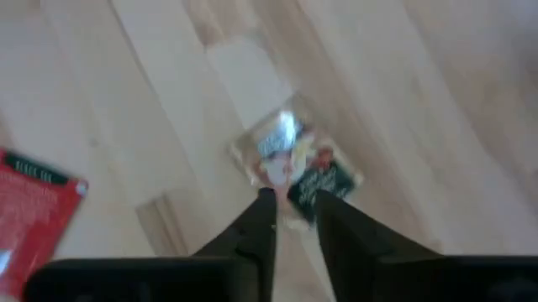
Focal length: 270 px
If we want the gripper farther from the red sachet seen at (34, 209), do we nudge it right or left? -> Right
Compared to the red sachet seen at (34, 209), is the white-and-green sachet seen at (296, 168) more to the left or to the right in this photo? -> Right
